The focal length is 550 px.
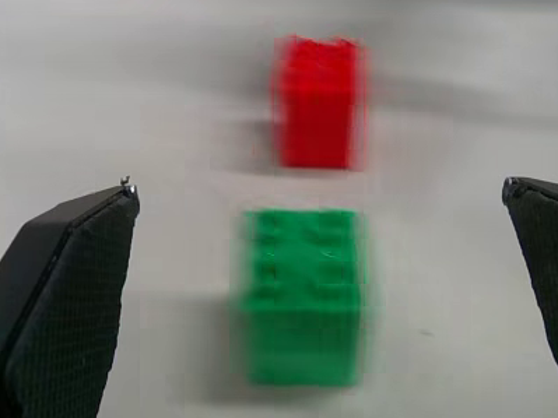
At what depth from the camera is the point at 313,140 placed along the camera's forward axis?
0.211 meters

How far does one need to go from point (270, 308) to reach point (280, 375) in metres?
0.026

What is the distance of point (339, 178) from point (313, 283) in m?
0.085

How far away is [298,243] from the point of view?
0.148 meters

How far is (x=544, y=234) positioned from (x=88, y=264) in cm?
7.1

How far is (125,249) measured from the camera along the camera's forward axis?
0.095m

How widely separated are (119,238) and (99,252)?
0.034 ft

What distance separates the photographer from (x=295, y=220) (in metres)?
0.154

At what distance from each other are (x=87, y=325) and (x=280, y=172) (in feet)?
0.495

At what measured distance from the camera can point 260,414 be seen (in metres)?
0.151

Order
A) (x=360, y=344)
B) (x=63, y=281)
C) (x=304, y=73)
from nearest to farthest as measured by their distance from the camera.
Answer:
(x=63, y=281) → (x=360, y=344) → (x=304, y=73)

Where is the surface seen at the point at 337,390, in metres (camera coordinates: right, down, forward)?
(0.016, 0.050, 0.156)

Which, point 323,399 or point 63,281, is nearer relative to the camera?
point 63,281

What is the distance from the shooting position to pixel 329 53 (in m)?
0.214

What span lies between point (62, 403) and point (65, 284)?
1.4 centimetres

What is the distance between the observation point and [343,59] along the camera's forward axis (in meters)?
0.210

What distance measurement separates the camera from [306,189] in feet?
0.701

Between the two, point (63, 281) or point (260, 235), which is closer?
point (63, 281)

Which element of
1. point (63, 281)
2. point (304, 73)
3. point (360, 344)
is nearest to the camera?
point (63, 281)

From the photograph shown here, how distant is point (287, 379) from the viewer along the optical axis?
0.152 metres

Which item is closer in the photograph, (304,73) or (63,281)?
(63,281)

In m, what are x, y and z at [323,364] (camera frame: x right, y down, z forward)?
(0.012, 0.041, 0.147)

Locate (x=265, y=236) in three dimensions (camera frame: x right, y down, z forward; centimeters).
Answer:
(-0.4, 0.7, 15.0)
